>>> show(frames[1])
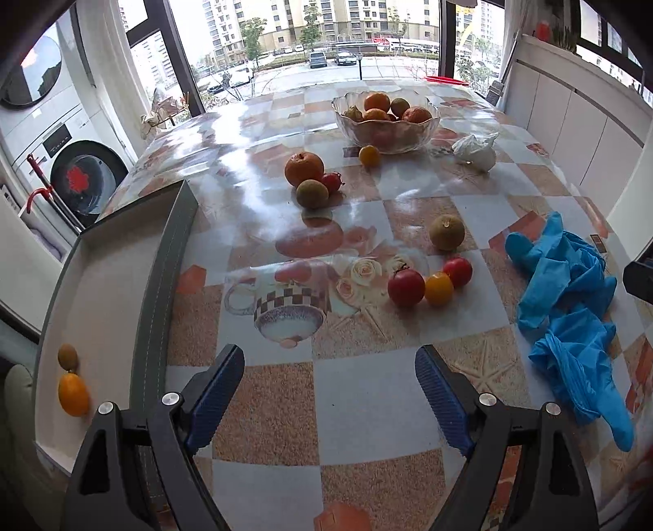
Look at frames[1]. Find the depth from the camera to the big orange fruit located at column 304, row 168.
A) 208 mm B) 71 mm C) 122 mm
A
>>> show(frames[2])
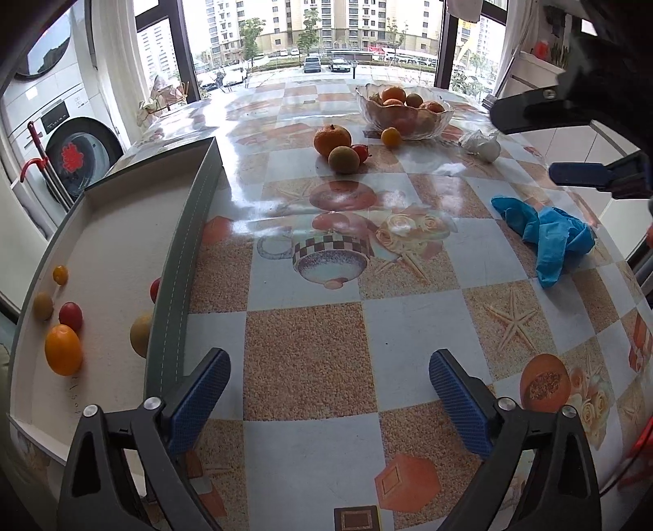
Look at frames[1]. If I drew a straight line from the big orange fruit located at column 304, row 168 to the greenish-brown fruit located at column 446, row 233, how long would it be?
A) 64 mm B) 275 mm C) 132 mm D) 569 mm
C
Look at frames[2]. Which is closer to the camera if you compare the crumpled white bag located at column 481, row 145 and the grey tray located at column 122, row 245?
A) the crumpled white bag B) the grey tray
B
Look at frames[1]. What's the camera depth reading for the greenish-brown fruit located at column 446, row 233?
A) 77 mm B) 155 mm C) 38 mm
B
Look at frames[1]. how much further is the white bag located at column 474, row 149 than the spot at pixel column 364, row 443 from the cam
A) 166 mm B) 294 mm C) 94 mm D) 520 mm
C
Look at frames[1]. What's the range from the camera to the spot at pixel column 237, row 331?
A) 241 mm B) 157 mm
B
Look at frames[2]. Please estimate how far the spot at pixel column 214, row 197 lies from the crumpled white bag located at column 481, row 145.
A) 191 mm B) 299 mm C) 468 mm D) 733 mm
B
